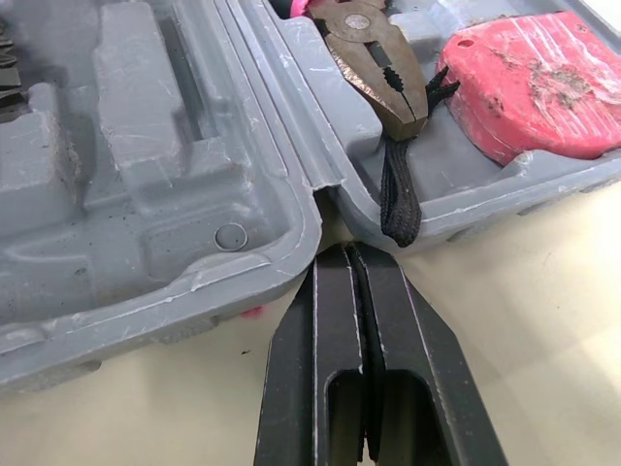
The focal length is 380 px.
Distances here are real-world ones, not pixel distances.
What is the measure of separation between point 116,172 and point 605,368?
14.9cm

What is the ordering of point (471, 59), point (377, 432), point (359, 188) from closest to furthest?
point (377, 432) → point (359, 188) → point (471, 59)

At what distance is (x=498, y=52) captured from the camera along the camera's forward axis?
113mm

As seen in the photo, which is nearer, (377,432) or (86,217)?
(377,432)

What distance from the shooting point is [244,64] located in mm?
107

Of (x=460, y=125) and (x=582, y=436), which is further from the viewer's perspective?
(x=460, y=125)

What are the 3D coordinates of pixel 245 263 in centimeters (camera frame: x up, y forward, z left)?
(-0.6, 7.6, 1.3)

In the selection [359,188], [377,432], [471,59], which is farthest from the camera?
[471,59]

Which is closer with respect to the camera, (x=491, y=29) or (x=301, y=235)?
(x=301, y=235)

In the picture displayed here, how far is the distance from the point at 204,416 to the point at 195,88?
0.093 m

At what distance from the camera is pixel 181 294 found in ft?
0.237

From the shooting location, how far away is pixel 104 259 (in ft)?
0.314

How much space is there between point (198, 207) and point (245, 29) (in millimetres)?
56

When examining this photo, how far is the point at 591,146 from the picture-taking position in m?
0.102

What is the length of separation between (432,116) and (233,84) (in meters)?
0.063

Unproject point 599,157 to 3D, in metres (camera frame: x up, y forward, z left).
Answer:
(0.020, 0.104, -0.079)

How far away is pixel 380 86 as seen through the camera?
10.9cm

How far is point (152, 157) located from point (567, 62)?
121 mm

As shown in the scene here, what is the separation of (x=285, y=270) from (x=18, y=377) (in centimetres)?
4.9

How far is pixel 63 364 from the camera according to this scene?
6.6cm

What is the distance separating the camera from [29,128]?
0.098 metres

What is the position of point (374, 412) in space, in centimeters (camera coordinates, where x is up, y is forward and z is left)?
(-2.9, 6.0, -1.0)

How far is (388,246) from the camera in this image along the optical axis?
8.7 centimetres
